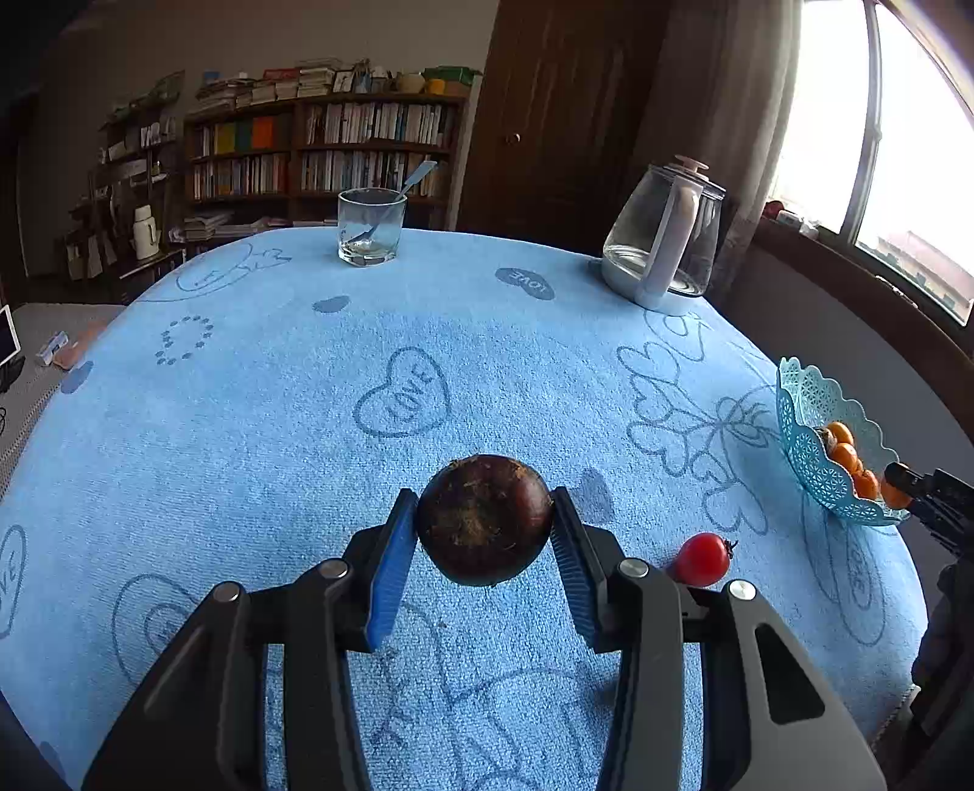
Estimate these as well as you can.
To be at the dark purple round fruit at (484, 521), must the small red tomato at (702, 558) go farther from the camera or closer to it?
Closer
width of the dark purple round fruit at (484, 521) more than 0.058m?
No
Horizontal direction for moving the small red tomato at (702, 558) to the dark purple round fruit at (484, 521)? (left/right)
Left
